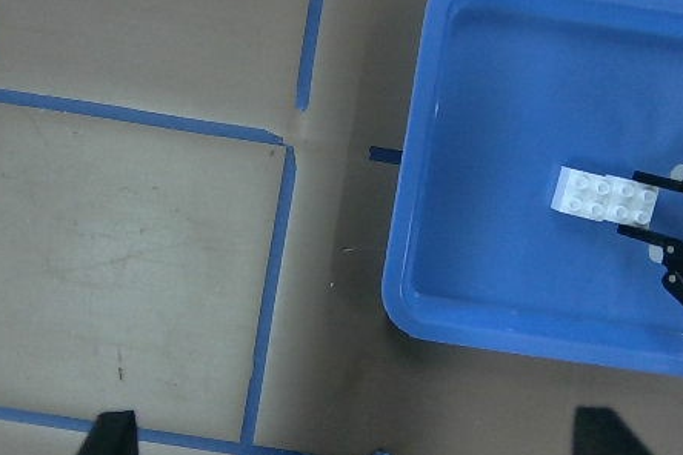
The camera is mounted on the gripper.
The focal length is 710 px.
[request] distance from fingertips to the tray at (548, 73) (inches)?
[reply] The tray at (548, 73) is 16.2 in away.
